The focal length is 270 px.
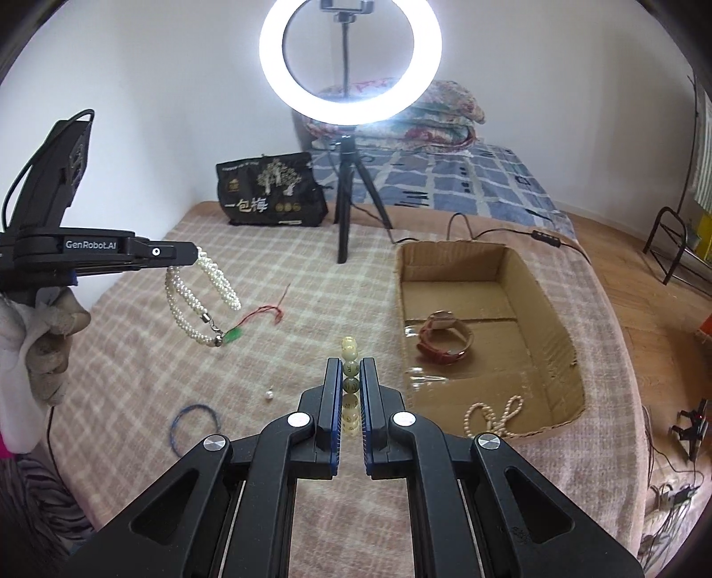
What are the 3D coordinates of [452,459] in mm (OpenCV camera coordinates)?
(29, 47, 64)

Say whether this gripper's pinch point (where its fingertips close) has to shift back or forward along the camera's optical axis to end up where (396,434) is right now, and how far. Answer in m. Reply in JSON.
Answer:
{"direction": "back", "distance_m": 0.054}

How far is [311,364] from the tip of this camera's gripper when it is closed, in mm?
179

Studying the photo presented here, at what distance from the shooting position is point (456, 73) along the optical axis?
3.348 feet

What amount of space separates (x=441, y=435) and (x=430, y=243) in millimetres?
312

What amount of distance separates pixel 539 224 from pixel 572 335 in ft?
1.222

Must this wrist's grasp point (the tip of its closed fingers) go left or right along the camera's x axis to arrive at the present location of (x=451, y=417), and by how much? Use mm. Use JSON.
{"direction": "right", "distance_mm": 95}

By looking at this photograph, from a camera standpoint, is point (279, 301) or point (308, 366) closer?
point (308, 366)

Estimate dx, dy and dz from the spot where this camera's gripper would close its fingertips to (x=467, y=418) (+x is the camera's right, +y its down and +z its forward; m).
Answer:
(0.110, 0.079, 0.094)

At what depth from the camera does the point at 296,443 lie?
72 mm

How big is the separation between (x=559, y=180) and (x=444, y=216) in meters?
1.351

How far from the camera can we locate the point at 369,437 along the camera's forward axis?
74mm

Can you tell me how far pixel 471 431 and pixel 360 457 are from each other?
105mm

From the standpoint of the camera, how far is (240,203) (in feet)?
1.737

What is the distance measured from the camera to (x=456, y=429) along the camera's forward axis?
0.218 m

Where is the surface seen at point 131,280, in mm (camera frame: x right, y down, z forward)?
(-465, -32, 446)

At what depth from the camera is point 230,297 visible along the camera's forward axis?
23.0cm

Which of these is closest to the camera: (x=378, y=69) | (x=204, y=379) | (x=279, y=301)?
(x=204, y=379)

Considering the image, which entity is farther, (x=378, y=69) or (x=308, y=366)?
(x=378, y=69)

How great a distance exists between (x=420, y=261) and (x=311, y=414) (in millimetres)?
315

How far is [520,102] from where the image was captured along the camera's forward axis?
989 millimetres

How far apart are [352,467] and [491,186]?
31.56 inches

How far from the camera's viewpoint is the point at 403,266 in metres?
0.372

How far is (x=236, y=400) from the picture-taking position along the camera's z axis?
0.266 meters

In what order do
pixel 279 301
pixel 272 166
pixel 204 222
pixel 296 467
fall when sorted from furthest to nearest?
1. pixel 204 222
2. pixel 272 166
3. pixel 279 301
4. pixel 296 467

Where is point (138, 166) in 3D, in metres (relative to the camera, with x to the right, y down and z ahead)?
(-0.502, -0.306, 0.451)
